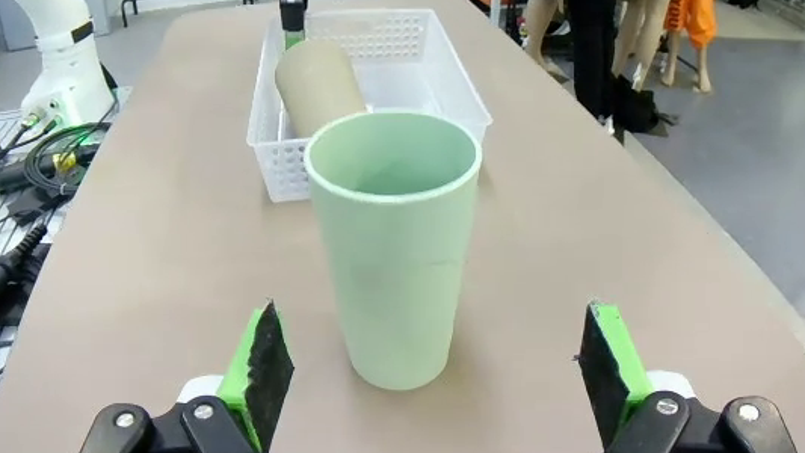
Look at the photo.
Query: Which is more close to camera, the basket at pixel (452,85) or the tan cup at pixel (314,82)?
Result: The tan cup
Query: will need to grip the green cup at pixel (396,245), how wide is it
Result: About 7.3 cm
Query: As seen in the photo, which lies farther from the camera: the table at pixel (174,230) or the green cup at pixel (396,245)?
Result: The table
